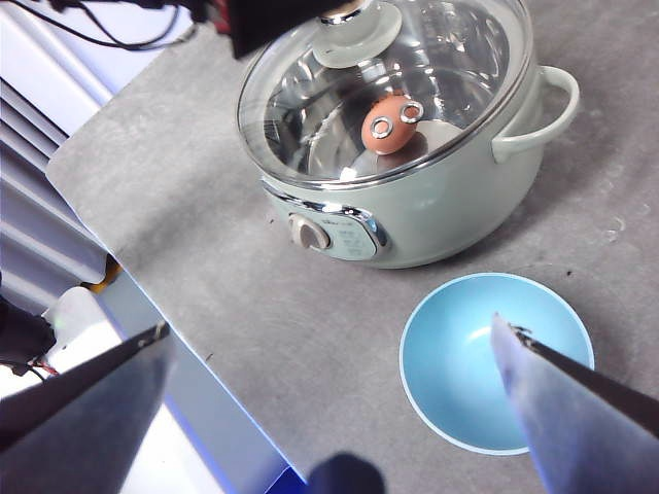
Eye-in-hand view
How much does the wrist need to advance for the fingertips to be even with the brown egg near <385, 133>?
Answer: 8.8 inches
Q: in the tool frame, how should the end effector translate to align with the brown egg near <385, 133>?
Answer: 1.4 inches right and 1.1 inches up
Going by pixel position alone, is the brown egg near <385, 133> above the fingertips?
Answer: yes
